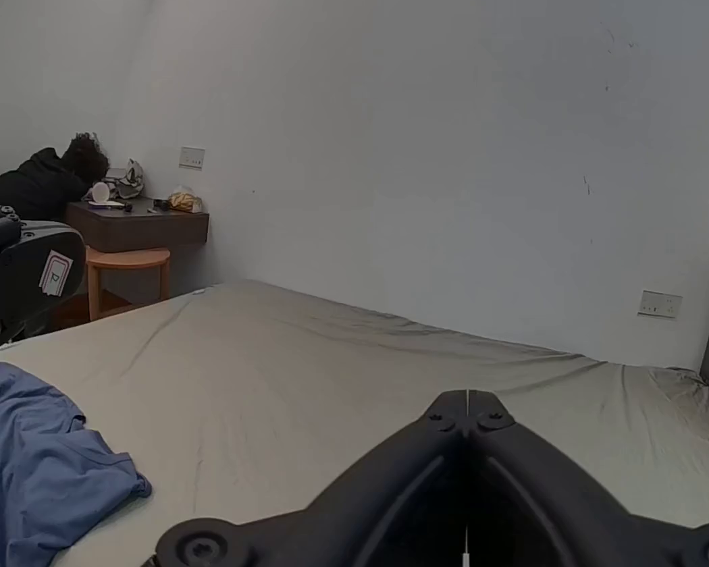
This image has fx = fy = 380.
From the viewpoint of this photo, the point at (634, 76) is 100.1 cm away.
From the viewpoint of this photo, the point at (204, 453) is 65.7 cm away.
From the viewpoint of this photo, the point at (477, 360) is 119.2 cm away.
From the viewpoint of this photo, the point at (574, 479) is 6.4 cm away.
From the viewpoint of this photo, the point at (396, 514) is 6.8 cm away.
